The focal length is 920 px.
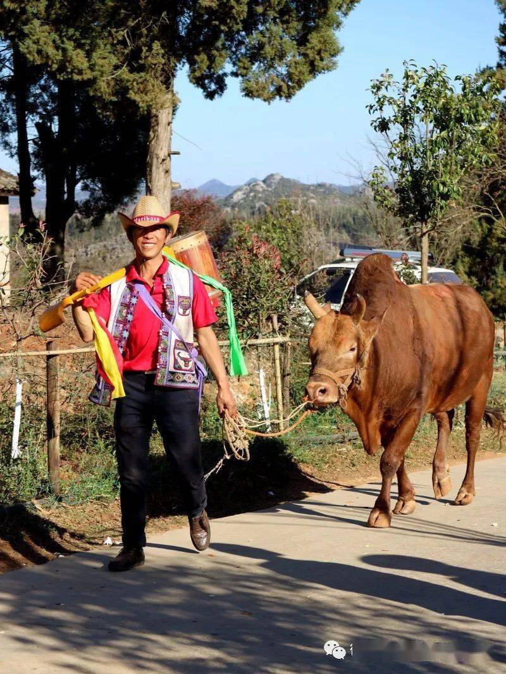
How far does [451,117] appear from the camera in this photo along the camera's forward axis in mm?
11953

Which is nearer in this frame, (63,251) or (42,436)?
(42,436)

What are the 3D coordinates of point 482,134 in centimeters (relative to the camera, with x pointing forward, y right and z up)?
(1215, 304, 267)

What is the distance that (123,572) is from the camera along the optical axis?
5.85 m

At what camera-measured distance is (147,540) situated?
6.84 metres

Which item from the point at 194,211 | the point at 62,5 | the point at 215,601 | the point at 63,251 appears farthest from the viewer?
the point at 194,211

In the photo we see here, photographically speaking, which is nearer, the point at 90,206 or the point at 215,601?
the point at 215,601

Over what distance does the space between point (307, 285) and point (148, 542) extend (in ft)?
34.8

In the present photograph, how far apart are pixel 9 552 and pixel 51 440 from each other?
4.10 feet

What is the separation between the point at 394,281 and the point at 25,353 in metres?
3.09

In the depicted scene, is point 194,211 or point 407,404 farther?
point 194,211

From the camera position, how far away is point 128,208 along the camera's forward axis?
26.8m

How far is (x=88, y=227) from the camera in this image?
86.7 feet

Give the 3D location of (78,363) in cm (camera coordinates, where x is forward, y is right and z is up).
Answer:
(857, -163, -25)

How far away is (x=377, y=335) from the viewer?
23.3 ft

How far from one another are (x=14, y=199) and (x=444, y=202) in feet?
56.6

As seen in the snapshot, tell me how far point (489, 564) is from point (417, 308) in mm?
2511

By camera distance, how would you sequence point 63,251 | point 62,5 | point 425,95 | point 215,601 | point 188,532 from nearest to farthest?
1. point 215,601
2. point 188,532
3. point 425,95
4. point 62,5
5. point 63,251

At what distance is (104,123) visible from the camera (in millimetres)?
24016

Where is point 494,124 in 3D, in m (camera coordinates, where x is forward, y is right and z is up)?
(12.53, 3.29, 2.89)

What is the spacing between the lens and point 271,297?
1003 centimetres

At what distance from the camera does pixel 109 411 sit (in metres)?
8.52

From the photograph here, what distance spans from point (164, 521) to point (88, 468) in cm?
90
